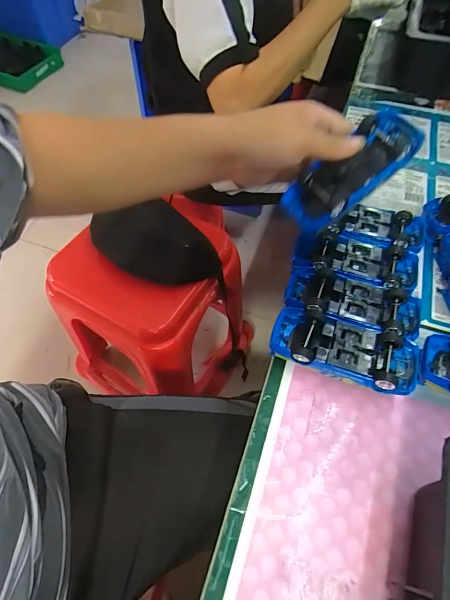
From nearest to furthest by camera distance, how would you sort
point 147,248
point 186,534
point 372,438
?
point 372,438, point 186,534, point 147,248

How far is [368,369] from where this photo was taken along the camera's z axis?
0.315 meters

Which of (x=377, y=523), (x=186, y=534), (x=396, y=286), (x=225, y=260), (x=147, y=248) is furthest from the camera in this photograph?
(x=225, y=260)

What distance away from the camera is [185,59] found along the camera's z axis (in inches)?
22.25

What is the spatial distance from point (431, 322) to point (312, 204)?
0.198 m

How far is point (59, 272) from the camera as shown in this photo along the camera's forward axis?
2.104 feet

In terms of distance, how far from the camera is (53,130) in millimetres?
326

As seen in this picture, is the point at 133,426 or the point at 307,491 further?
the point at 133,426

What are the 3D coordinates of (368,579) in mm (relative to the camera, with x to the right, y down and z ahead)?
(108, 210, 265)

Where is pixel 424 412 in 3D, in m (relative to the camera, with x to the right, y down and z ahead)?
(0.191, 0.108, 0.336)

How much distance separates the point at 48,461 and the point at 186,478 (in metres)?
0.163

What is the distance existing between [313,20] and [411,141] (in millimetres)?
349

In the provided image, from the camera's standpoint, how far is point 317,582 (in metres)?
0.263

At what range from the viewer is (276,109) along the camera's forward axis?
1.005 ft

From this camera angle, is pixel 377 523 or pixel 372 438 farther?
pixel 372 438

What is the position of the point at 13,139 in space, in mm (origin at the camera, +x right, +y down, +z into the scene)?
(-179, -136, 298)

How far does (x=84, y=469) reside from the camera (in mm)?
409

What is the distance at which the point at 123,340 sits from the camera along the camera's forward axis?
0.632 metres

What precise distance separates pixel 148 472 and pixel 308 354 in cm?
25.6

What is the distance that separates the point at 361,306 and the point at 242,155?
188 mm

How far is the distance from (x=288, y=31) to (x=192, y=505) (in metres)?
0.691

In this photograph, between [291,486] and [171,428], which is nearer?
[291,486]

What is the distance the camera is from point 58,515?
0.335 m
